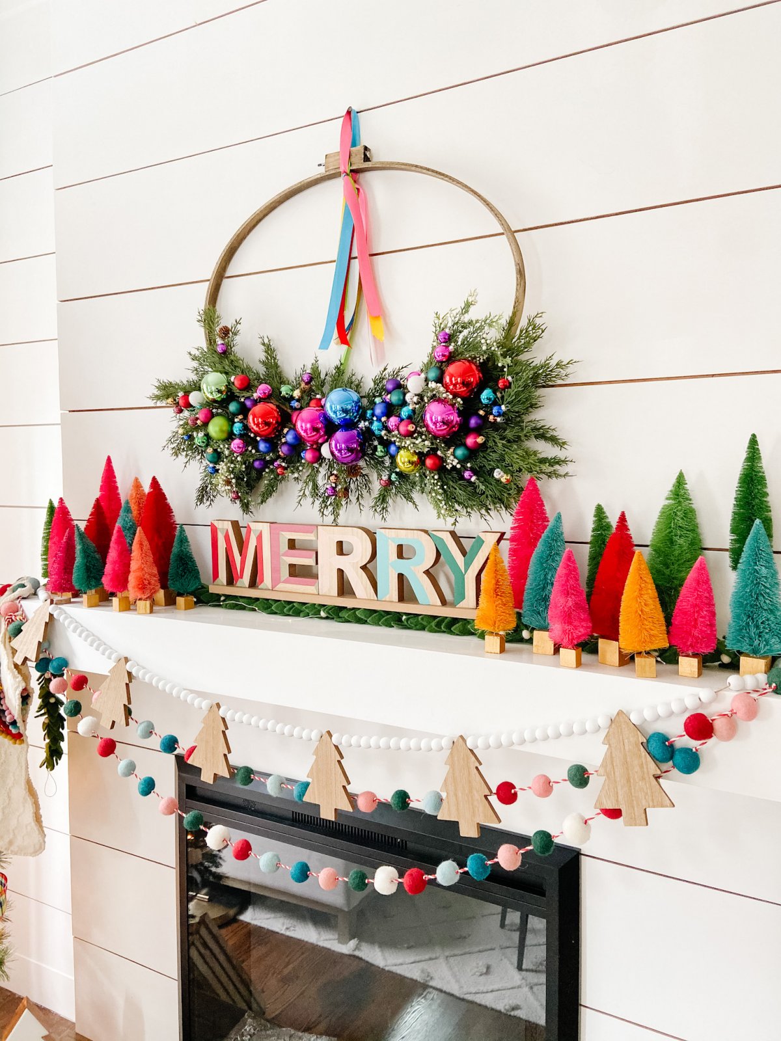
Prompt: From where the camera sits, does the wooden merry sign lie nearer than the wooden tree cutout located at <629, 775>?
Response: No

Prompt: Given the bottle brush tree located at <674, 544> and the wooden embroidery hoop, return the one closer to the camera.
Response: The bottle brush tree

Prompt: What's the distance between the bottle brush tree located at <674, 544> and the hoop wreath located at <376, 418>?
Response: About 52 centimetres

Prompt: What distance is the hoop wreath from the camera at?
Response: About 162 centimetres

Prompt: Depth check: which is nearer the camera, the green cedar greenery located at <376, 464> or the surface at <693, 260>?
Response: The surface at <693, 260>

